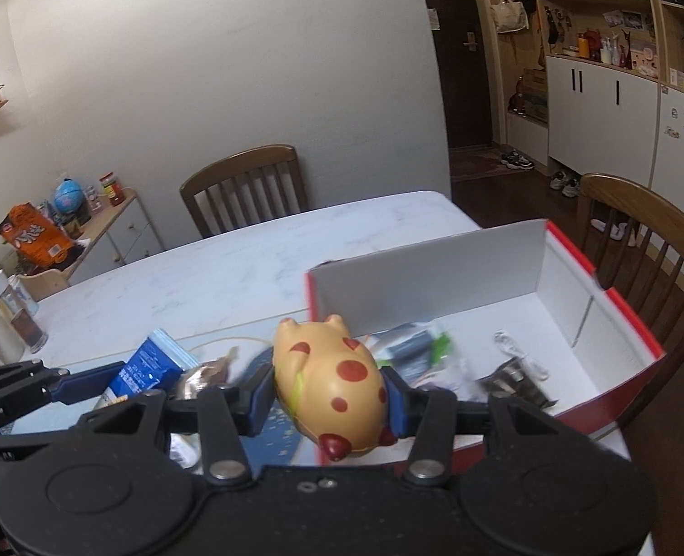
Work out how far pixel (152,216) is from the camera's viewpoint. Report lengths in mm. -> 1269 mm
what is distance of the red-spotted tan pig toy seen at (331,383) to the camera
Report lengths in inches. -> 5 in
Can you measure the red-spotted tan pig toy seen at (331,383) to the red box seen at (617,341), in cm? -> 28 cm
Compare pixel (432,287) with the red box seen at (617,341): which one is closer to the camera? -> the red box seen at (617,341)
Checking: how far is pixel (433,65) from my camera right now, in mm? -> 1070 mm
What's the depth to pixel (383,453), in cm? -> 27 cm
